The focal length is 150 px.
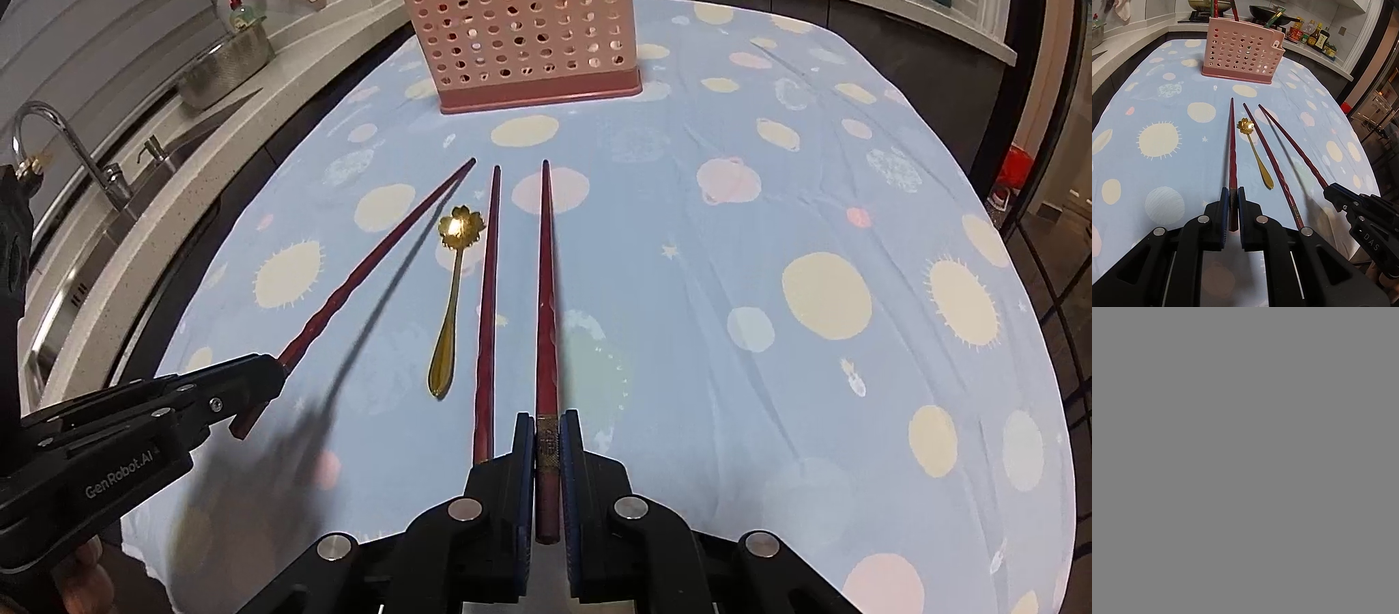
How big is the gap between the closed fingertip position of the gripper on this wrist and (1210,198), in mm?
47

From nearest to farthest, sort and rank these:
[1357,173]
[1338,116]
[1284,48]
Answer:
[1357,173]
[1338,116]
[1284,48]

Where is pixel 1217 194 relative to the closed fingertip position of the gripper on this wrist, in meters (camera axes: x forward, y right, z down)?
(0.037, -0.021, 0.015)

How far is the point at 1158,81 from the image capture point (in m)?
0.24

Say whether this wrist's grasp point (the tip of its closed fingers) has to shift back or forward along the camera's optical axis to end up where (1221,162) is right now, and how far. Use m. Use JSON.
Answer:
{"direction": "forward", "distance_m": 0.061}

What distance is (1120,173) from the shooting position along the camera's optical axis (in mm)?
137

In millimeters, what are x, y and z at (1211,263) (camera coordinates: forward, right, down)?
(120, -34, 119)

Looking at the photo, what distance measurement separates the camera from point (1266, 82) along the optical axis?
0.35 metres

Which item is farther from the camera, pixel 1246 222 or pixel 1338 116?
pixel 1338 116

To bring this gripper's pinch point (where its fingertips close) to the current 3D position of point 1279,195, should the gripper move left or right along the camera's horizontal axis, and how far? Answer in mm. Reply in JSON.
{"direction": "right", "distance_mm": 58}

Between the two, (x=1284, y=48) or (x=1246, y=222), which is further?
(x=1284, y=48)

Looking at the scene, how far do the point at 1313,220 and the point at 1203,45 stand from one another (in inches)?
23.10

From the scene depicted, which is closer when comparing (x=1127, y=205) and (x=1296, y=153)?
(x=1127, y=205)

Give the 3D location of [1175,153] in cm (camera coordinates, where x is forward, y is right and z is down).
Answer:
(17.9, -9.4, 0.0)

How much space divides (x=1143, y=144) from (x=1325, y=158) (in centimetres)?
31.6

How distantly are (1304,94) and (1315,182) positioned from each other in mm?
279

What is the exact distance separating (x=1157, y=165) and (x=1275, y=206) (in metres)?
0.16

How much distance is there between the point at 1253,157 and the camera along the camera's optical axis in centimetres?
21.0

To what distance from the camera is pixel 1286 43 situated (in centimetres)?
63.1

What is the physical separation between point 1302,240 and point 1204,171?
0.476 ft

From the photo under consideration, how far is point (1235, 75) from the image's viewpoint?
0.31m

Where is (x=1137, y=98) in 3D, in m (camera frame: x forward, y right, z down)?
(0.205, -0.203, -0.106)

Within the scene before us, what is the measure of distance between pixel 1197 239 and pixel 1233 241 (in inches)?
3.92

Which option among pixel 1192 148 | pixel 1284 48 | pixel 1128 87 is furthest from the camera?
pixel 1284 48

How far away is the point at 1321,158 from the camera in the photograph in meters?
0.25

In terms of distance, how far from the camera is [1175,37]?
0.52 meters

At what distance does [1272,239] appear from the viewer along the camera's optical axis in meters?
0.06
